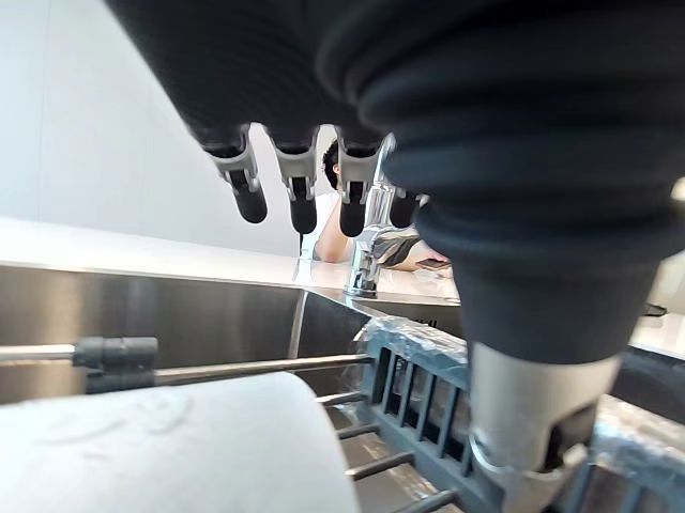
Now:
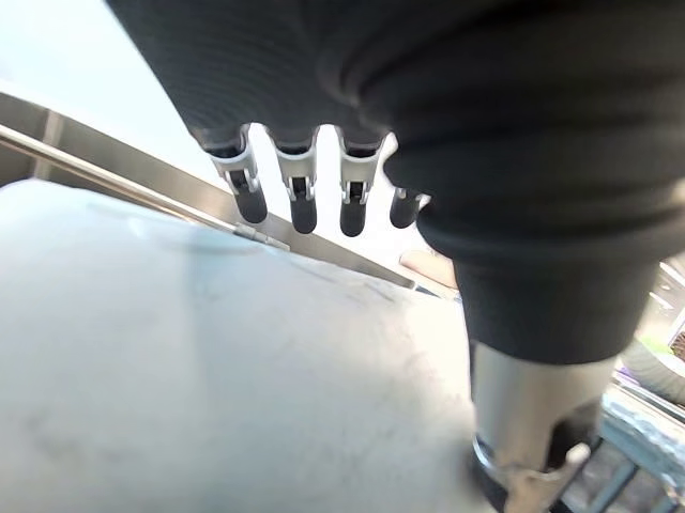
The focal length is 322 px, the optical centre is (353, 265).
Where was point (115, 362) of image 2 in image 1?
out of view
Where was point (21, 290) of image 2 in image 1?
out of view
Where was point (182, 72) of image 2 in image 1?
on the gripper
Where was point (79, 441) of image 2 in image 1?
out of view
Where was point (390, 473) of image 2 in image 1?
out of view
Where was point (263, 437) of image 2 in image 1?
out of view
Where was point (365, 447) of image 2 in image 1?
out of view
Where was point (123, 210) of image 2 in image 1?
out of view
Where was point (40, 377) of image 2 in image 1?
out of view
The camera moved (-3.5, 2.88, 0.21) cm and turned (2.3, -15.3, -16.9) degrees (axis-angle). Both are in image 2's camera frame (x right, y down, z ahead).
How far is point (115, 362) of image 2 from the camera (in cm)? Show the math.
Match in image 1: out of view, so can't triangulate
Depth ≈ 7.8 cm
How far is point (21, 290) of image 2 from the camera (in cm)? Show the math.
Match in image 1: out of view, so can't triangulate
Depth ≈ 8.9 cm
